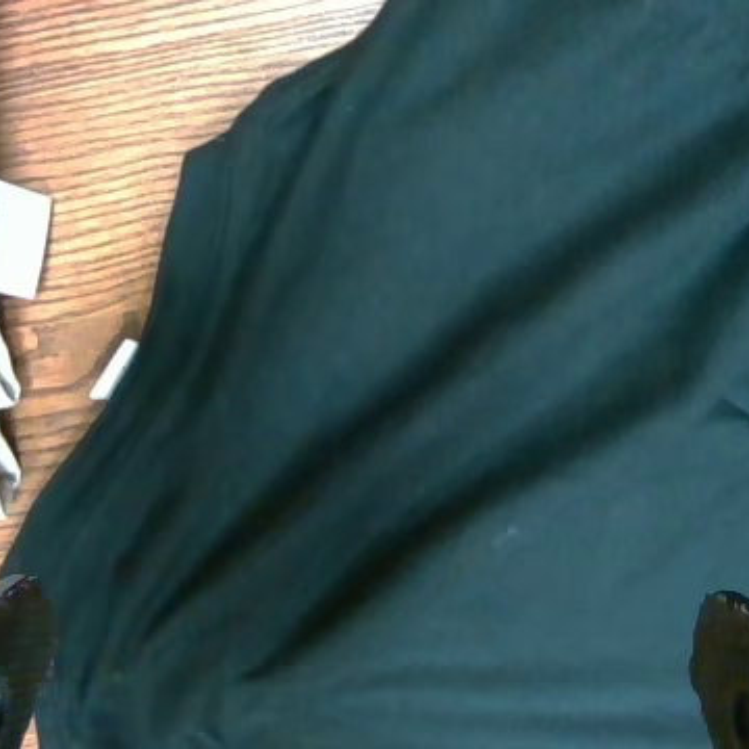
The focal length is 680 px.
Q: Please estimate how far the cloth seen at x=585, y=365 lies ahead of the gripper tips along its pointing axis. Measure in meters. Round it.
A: 0.16
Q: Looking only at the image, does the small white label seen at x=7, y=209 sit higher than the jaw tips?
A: Yes.
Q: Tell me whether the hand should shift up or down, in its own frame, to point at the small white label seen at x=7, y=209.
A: up
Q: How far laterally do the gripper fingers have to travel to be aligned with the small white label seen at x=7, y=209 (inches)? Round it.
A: left: 5
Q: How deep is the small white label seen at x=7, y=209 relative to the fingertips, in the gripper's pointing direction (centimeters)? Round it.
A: 16
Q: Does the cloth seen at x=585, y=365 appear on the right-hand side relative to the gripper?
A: Yes.
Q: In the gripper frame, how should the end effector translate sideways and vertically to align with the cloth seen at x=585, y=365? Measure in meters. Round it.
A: right: 0.08, then down: 0.04
